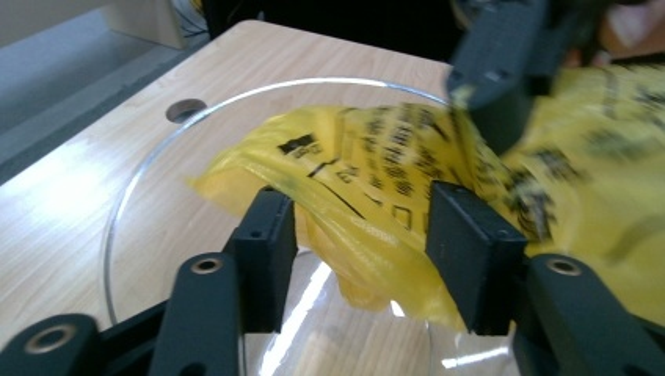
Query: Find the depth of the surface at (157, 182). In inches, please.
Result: 13.5 in.
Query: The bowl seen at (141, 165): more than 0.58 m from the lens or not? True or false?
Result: False.
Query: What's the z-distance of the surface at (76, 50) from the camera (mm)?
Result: 1813 mm.
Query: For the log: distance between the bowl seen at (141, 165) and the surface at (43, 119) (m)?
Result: 1.513 m.
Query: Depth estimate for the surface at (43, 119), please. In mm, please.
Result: 1434 mm.
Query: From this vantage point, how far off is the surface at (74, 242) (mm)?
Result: 296 mm.
